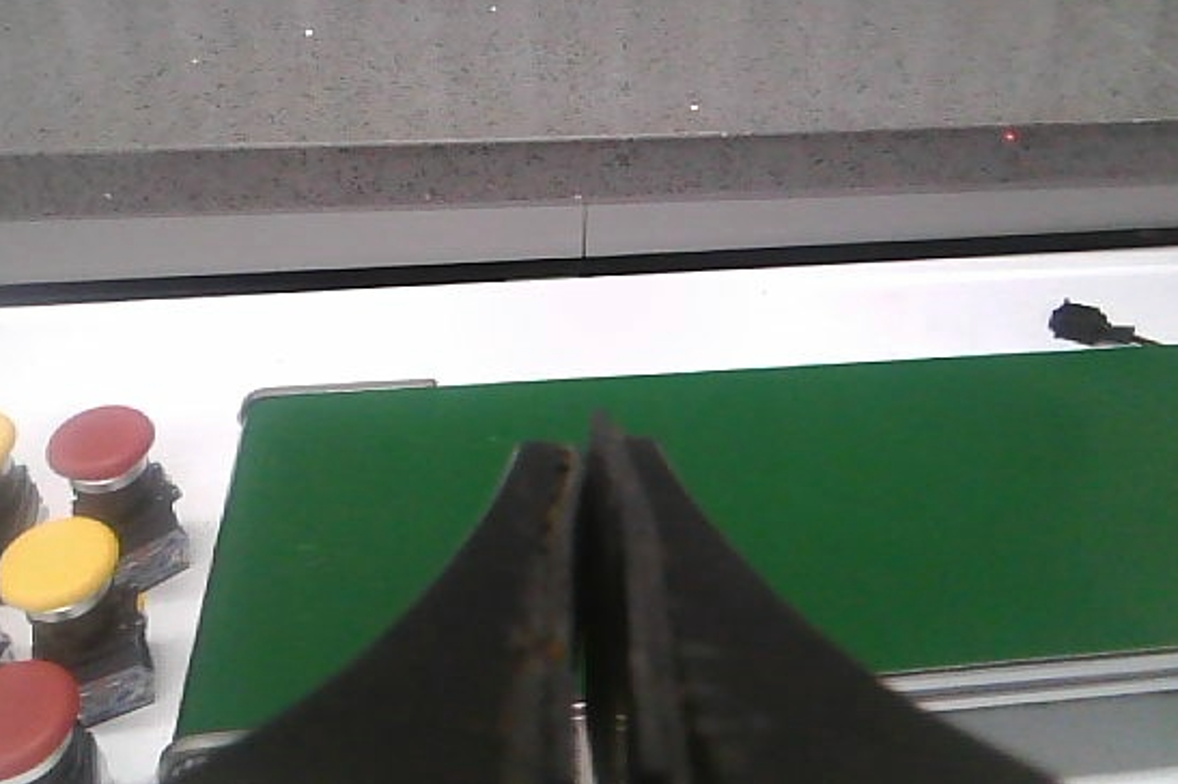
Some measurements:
Operator: Of left or right, which half of the picture lacks the yellow button at x=57, y=567? Return JSON.
Robot: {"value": "right"}
Operator: If y counts upward from the bottom of the image, does min(y of the red button at x=104, y=442, y of the yellow button at x=57, y=567) equal the y of the red button at x=104, y=442? Return JSON.
Robot: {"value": "no"}
Operator: Which side of the frame, left or right, holds the red button at x=104, y=442? Return JSON.
Robot: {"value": "left"}
